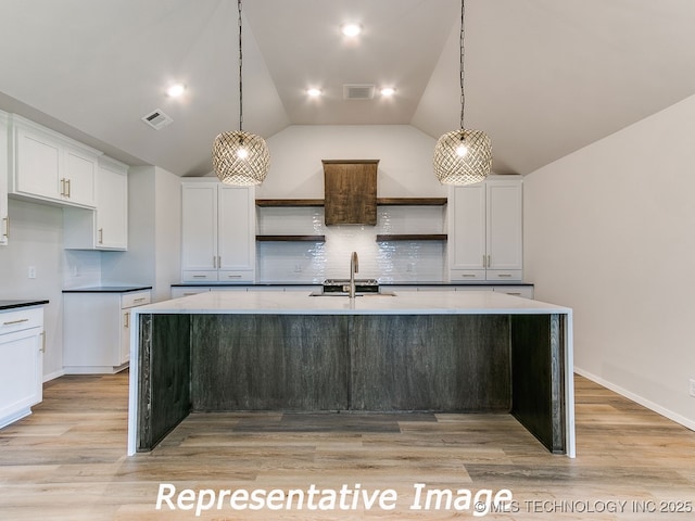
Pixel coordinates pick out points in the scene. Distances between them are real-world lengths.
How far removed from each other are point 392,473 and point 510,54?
10.6 feet

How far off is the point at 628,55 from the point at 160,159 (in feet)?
14.6

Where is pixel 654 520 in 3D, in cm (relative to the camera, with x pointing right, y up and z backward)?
(135, -115, -170)

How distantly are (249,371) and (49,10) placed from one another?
8.59 ft

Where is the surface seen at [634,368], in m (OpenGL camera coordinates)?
(2.35, -0.88, -3.15)

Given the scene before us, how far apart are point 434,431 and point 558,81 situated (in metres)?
2.89

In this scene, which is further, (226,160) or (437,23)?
(437,23)

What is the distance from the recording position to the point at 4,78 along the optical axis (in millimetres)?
2535

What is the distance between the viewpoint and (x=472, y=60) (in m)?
3.48

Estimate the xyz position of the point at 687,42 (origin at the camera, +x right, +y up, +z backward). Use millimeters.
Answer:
(2013, 1287, -2283)

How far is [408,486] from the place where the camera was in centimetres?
195

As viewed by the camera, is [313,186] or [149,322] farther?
[313,186]

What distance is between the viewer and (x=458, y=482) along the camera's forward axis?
199 centimetres

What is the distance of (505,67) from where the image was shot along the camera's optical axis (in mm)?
3330

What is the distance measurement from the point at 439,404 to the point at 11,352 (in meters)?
3.08

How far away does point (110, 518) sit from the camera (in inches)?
68.0

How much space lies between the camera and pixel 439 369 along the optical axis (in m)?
2.85

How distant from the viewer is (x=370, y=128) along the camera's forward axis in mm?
5445

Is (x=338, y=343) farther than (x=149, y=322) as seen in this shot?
Yes

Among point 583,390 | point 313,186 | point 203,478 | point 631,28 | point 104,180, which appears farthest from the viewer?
point 313,186

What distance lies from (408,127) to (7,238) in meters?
4.59

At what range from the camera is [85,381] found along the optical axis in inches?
146

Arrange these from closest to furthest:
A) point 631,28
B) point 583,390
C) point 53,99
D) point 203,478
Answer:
point 203,478
point 631,28
point 53,99
point 583,390
